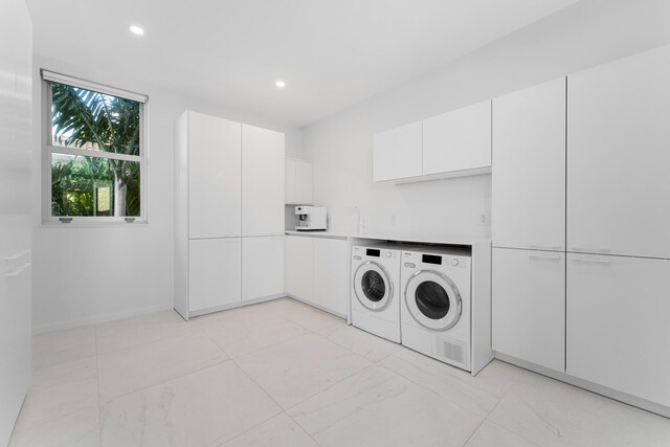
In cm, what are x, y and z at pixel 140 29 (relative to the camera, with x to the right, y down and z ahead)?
(-160, -160, 224)

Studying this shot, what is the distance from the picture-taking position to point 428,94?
2914mm

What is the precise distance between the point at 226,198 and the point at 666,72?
357 cm

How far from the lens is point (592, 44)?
197 cm

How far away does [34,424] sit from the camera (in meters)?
1.44

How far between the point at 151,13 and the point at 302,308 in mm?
3095

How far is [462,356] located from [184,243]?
2.88m

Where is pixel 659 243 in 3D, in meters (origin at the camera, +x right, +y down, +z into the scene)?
(1.76, 0.11, 1.48)

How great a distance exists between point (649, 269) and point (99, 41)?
4329mm

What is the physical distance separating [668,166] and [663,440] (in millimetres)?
1382

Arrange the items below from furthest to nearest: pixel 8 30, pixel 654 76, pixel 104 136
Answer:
pixel 104 136, pixel 654 76, pixel 8 30

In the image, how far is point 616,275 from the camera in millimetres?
1599

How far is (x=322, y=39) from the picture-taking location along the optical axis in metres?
2.38

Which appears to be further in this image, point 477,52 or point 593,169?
point 477,52

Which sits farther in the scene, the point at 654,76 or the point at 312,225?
the point at 312,225

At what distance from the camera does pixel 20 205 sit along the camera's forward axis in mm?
1456

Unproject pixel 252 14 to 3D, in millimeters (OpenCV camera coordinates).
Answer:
(-632, -1611, 2090)

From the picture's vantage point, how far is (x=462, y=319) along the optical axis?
78.2 inches

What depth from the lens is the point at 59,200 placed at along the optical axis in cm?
276

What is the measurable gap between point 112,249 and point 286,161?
93.0 inches

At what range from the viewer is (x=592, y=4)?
1.96m

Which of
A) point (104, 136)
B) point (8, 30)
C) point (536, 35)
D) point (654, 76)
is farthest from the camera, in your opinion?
point (104, 136)

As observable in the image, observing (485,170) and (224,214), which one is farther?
(224,214)
